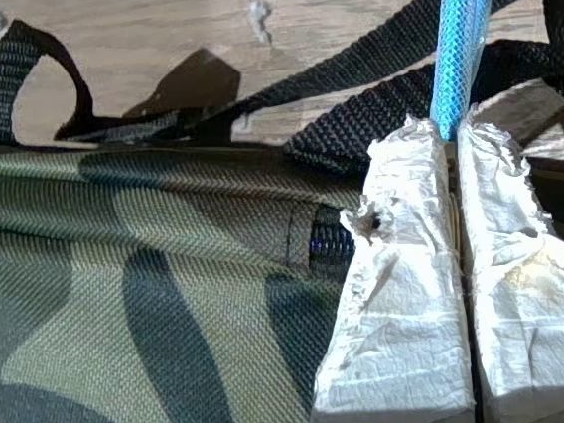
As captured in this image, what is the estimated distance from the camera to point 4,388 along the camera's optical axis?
189 millimetres

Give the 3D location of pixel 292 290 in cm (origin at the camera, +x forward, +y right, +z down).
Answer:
(14.8, 0.3, 1.8)

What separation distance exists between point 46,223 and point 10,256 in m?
0.02

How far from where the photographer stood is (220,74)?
1.216ft

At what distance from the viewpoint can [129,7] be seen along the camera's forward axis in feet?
1.32

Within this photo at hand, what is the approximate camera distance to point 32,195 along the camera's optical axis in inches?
7.14

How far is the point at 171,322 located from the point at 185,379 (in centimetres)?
1.4

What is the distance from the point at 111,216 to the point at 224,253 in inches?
1.29

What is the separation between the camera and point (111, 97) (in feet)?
1.35

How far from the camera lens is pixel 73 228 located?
17.4 cm

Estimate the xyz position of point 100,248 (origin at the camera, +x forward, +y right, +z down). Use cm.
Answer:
(17.2, -4.4, 0.9)

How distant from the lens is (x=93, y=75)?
0.42m

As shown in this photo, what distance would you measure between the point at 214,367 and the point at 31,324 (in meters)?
0.06

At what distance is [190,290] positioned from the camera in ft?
0.52

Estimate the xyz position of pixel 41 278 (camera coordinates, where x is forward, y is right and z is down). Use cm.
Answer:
(18.0, -6.1, 1.7)

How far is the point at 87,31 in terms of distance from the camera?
419 millimetres

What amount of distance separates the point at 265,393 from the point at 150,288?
0.04m
